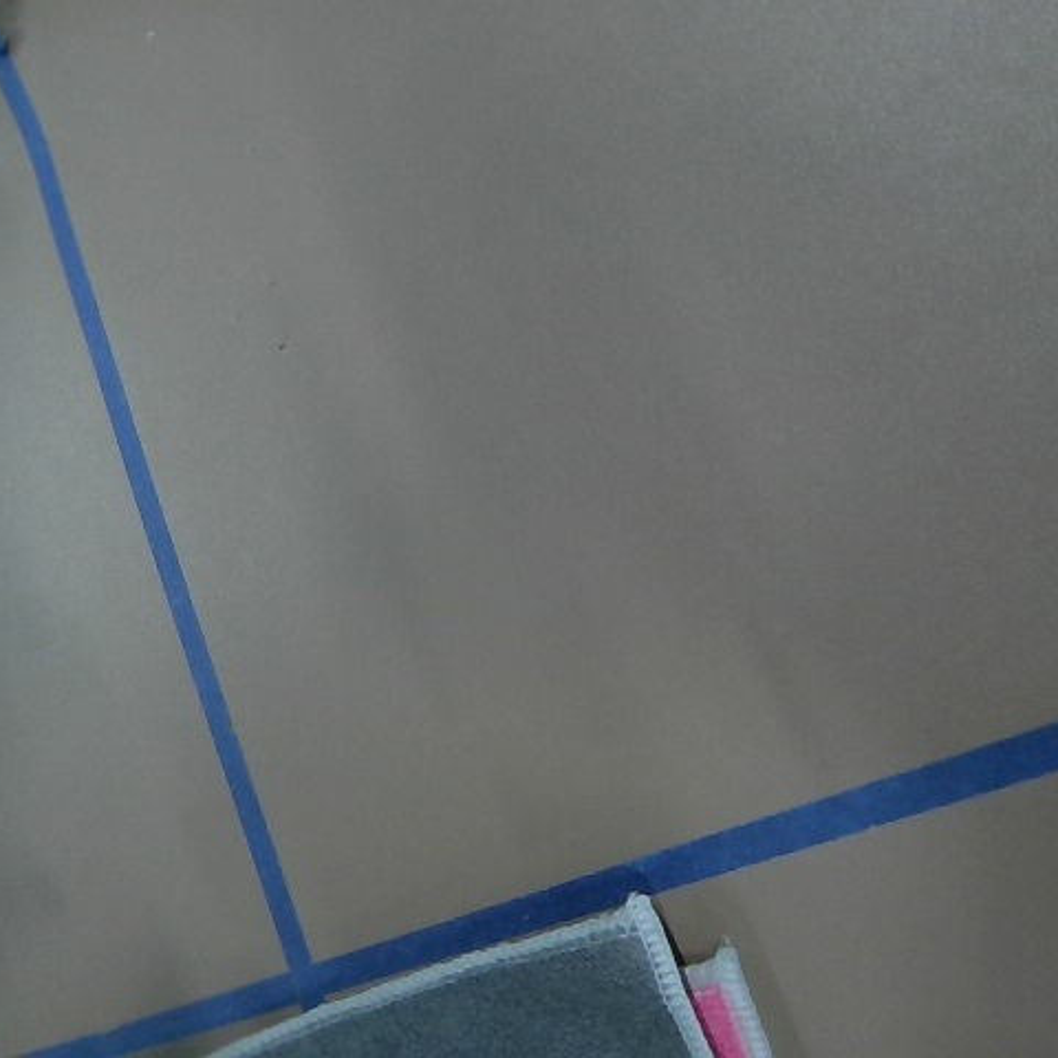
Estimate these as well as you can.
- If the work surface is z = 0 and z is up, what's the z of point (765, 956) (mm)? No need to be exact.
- About 0 millimetres.
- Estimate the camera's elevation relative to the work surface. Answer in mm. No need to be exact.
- About 250 millimetres.
